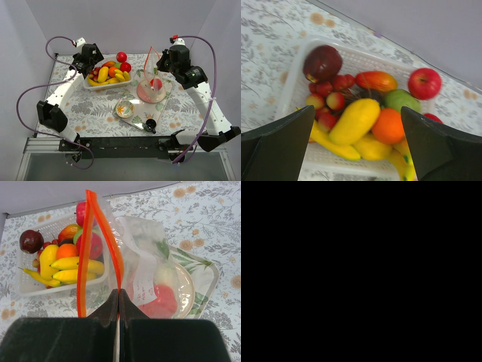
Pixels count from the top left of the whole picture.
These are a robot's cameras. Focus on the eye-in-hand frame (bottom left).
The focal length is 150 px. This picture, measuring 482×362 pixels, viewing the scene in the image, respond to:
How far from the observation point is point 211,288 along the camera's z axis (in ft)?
1.41

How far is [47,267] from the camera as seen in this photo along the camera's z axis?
463 millimetres

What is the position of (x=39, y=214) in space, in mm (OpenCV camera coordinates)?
(-393, -280, 704)

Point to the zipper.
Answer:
[83,256]

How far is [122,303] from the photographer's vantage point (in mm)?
102

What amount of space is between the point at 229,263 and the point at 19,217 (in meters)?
0.93

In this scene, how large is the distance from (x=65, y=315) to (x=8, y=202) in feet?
1.98

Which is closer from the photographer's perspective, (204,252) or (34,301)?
(204,252)

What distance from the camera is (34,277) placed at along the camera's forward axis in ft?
1.78

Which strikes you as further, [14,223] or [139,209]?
[14,223]

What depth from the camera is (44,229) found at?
55.6 cm

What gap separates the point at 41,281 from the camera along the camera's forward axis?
536 millimetres

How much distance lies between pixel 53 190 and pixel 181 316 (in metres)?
0.68

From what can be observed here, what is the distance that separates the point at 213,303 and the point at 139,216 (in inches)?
14.87

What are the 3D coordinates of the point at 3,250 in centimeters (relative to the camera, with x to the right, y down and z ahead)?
(-57.8, -11.1, 72.2)

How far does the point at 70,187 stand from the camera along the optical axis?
0.59 meters

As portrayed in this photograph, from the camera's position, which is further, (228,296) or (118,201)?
(118,201)

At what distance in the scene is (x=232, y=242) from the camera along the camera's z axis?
0.44 meters
